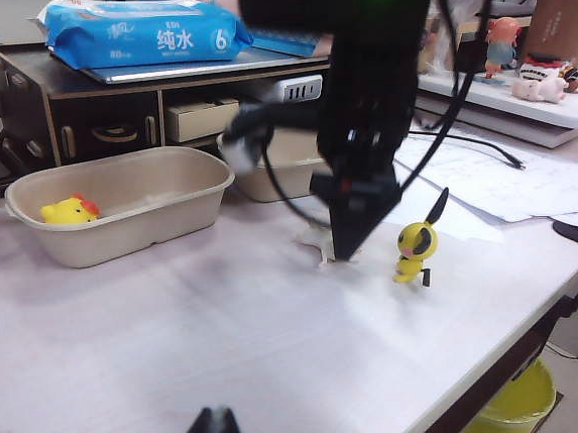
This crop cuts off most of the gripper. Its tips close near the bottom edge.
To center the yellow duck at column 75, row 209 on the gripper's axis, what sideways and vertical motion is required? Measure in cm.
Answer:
Move 14.4 cm to the left and 7.7 cm down.
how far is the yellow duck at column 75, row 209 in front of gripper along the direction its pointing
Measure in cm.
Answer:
Around 26.7 cm forward.
